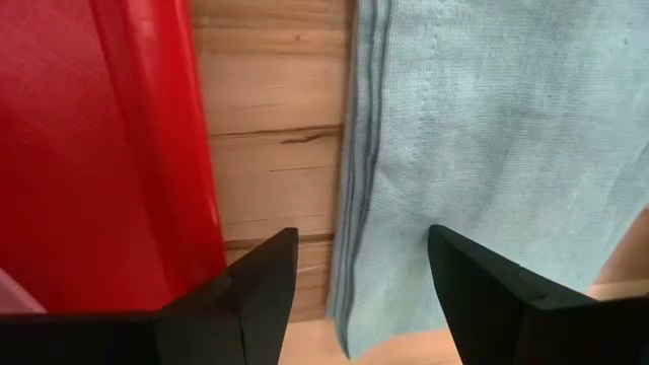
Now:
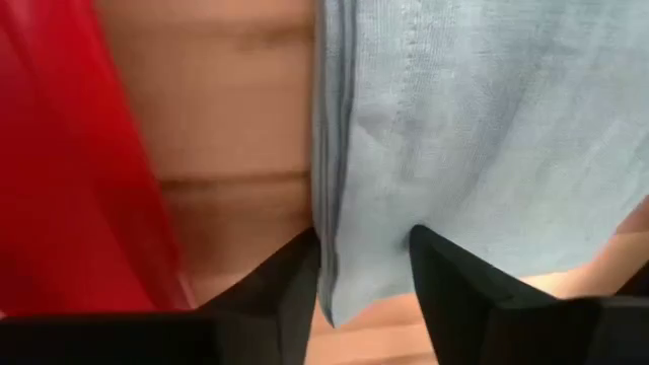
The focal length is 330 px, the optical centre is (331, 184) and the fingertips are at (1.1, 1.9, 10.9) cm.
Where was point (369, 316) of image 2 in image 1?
[384, 354]
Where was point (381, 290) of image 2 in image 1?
[396, 325]
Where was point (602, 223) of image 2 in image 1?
[590, 263]
